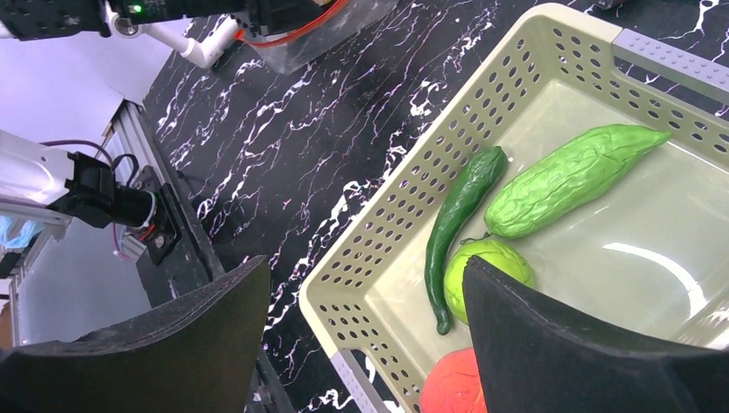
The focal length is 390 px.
Which is at less depth: the point at 238,254 or the point at 694,83?
Answer:
point at 694,83
Which is at less depth: the point at 513,32 or the point at 114,334?
Answer:
point at 114,334
Find the distance between the point at 238,254 and the point at 513,32. Give it in mm. Leave out the unit.
Answer:
407
Would you say the point at 293,206 or the point at 724,206 is farther from the camera?
Answer:
point at 293,206
For the log: distance between the point at 114,334 and the point at 293,206, in mm? Leave out the unit.
Answer:
405
Estimate the camera's range to the point at 418,146. Give it in mm. Leave out the unit.
Answer:
295
